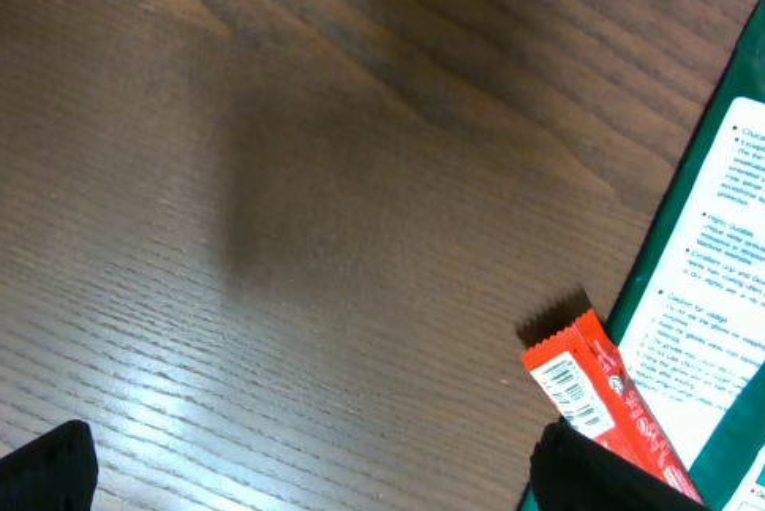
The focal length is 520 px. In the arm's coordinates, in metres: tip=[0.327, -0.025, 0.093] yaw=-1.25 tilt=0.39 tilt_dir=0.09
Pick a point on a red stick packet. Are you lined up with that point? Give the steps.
Red stick packet: pixel (576, 366)
Where the gripper would land: (284, 336)
Offset right in the image ≈ 0.108 m
Offset up in the image ≈ -0.008 m
Image right, in the arm's axes = (cos(yaw), sin(yaw)) = (cos(-1.25), sin(-1.25)) = (0.315, -0.949)
Image up, in the arm's axes = (-sin(yaw), cos(yaw)) = (0.949, 0.315)
Move = offset right × image right + offset up × image up = 0.108 × (0.315, -0.949) + (-0.008) × (0.949, 0.315) = (0.026, -0.105) m
Target = tip + move = (0.327, -0.025) + (0.026, -0.105) = (0.353, -0.130) m
Distance to move = √(0.026² + (-0.105)²) = 0.108 m
Lined up (within 0.02 m)? 0.108 ≥ 0.02, so no
